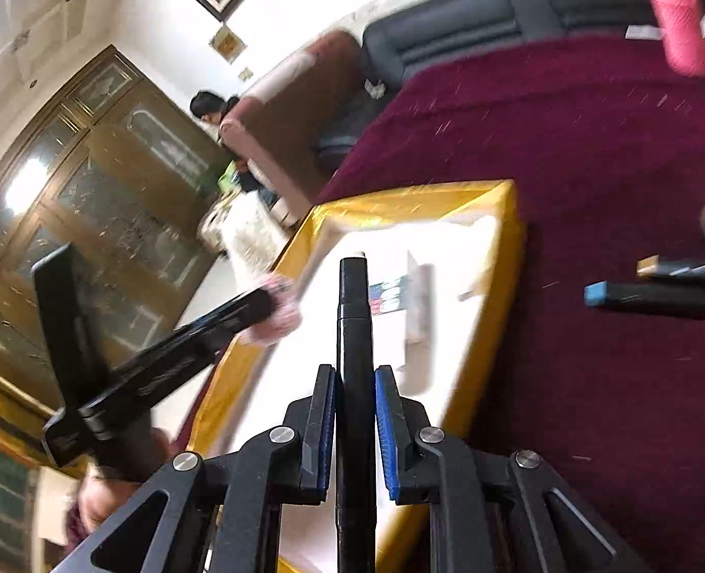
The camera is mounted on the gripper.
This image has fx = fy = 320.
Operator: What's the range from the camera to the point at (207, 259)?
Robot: 114.4 inches.
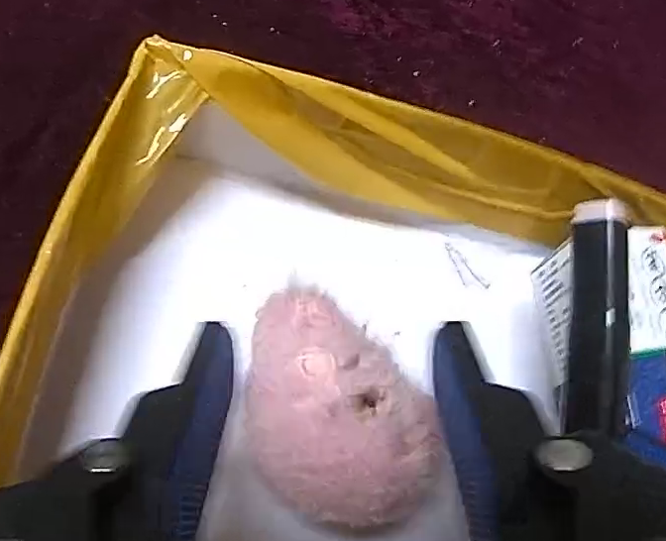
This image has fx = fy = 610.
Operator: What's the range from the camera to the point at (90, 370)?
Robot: 5.5 inches.
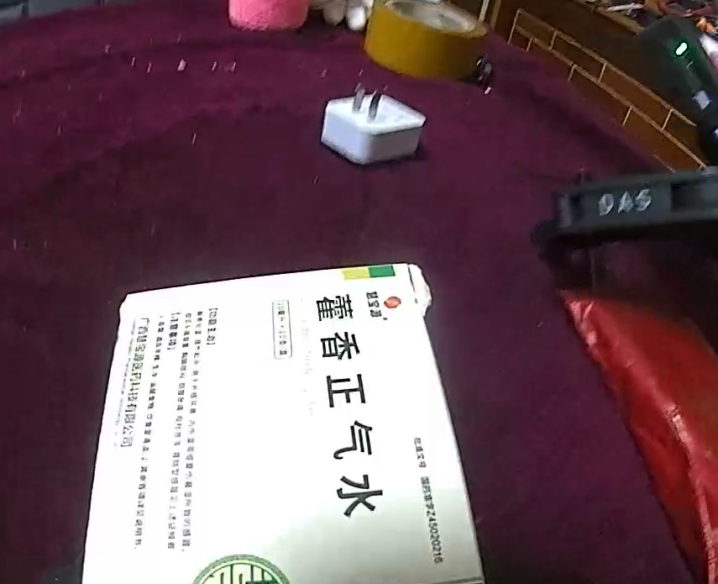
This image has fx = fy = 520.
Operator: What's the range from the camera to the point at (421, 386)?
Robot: 3.8 inches.
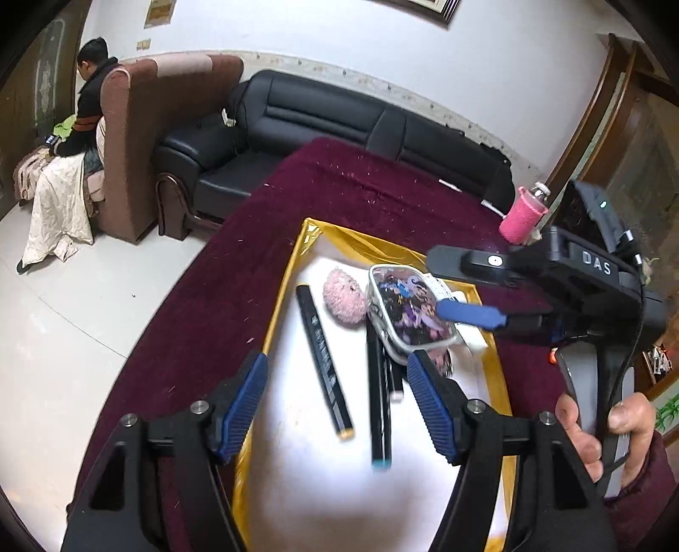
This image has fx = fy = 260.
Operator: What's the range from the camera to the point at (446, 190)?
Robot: 25.1 inches.
